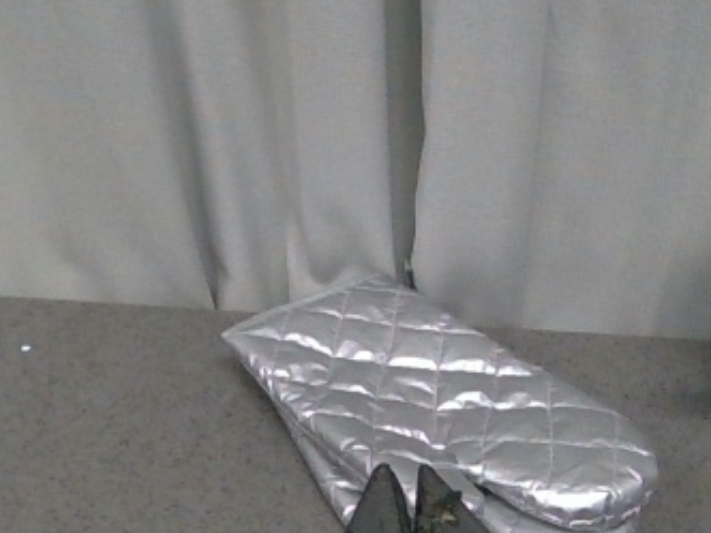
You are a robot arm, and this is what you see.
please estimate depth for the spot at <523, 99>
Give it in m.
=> 0.57
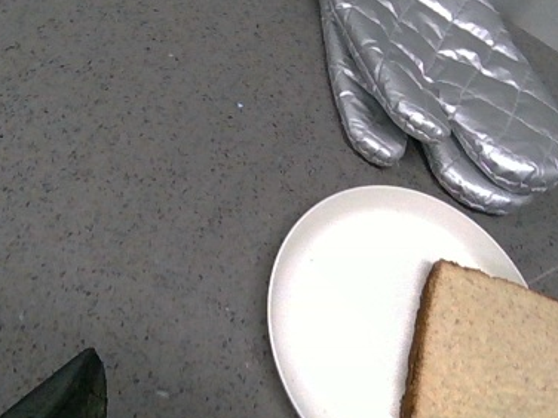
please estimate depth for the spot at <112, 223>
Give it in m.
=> 0.32
